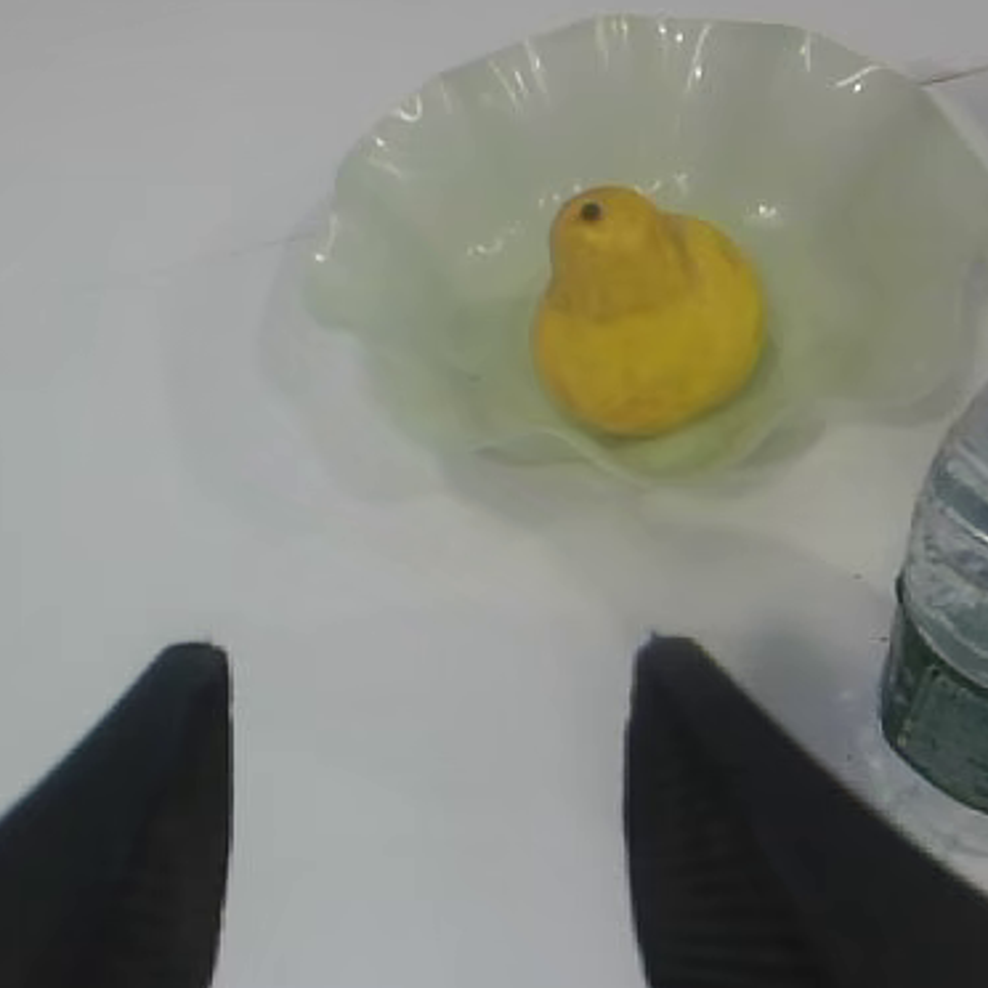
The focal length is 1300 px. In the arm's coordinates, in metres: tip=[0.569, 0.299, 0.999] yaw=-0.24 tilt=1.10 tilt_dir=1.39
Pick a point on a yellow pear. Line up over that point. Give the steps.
Yellow pear: pixel (646, 312)
Where the gripper would land: below the image
Offset right in the image ≈ 0.049 m
Offset up in the image ≈ 0.222 m
Image right, in the arm's axes = (cos(yaw), sin(yaw)) = (cos(-0.24), sin(-0.24)) = (0.971, -0.238)
Image up, in the arm's axes = (-sin(yaw), cos(yaw)) = (0.238, 0.971)
Move = offset right × image right + offset up × image up = 0.049 × (0.971, -0.238) + 0.222 × (0.238, 0.971) = (0.100, 0.204) m
Goal = tip + move = (0.569, 0.299) + (0.100, 0.204) = (0.669, 0.503) m
Distance to move = √(0.100² + 0.204²) = 0.227 m
Lined up before moving (within 0.02 m)? 0.227 ≥ 0.02, so no
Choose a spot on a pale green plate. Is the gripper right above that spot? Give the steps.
Pale green plate: pixel (428, 224)
Where the gripper would land: below the image
Offset right in the image ≈ -0.021 m
Offset up in the image ≈ 0.311 m
Image right, in the arm's axes = (cos(yaw), sin(yaw)) = (cos(-0.24), sin(-0.24)) = (0.971, -0.238)
Image up, in the arm's axes = (-sin(yaw), cos(yaw)) = (0.238, 0.971)
Move = offset right × image right + offset up × image up = -0.021 × (0.971, -0.238) + 0.311 × (0.238, 0.971) = (0.054, 0.307) m
Goal = tip + move = (0.569, 0.299) + (0.054, 0.307) = (0.623, 0.606) m
Distance to move = √(0.054² + 0.307²) = 0.312 m
Lined up (within 0.02 m)? 0.312 ≥ 0.02, so no
